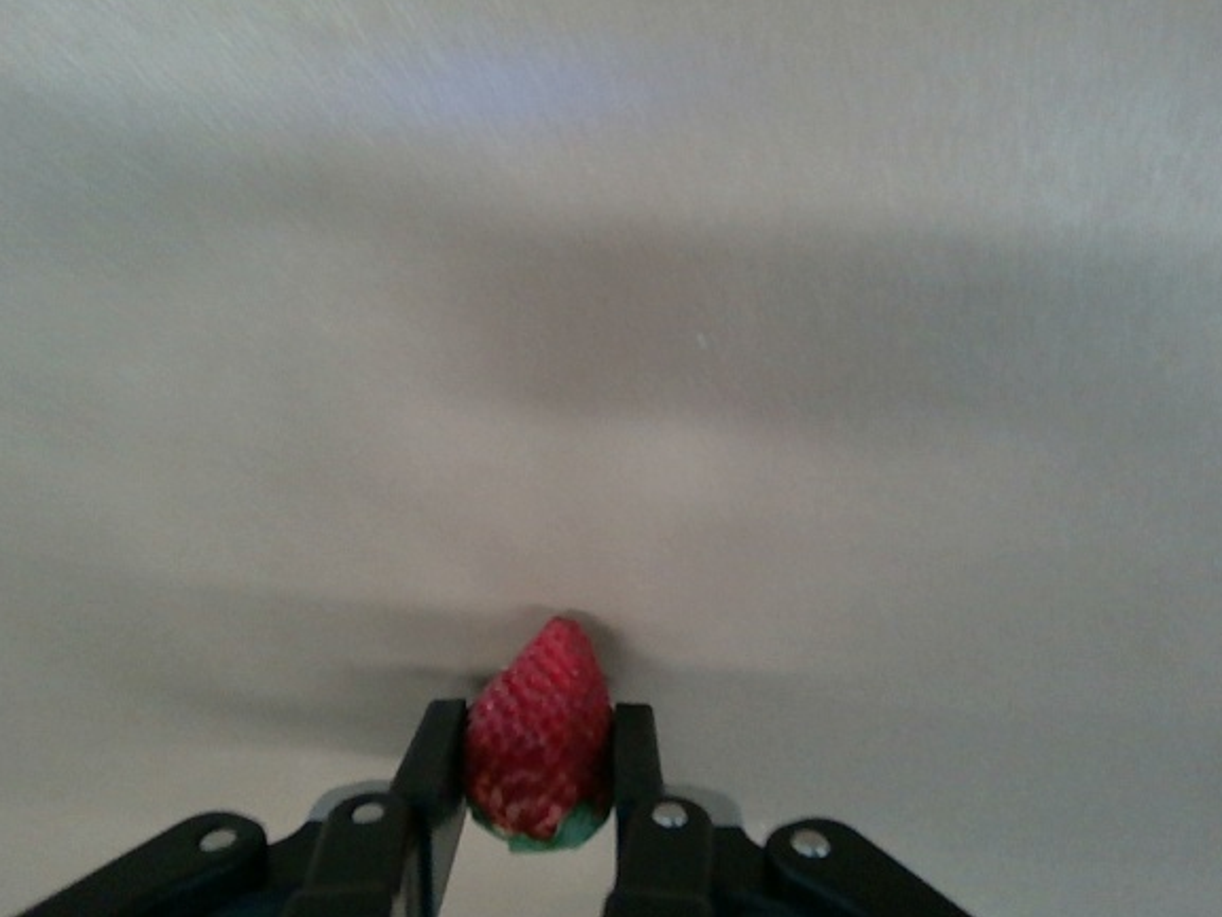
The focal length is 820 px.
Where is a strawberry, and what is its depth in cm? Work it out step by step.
Location: (538, 725)
Edges: (535, 848), (541, 630)
Apparent size = √((541 - 535)² + (848 - 630)²) = 218 px
Actual size ≈ 3.7 cm
Depth = focal length × actual size / apparent size = 820 × 3.7 / 218 = 13.9 cm
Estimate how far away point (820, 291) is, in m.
0.137
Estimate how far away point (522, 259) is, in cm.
13.5
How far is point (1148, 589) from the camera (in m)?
0.156
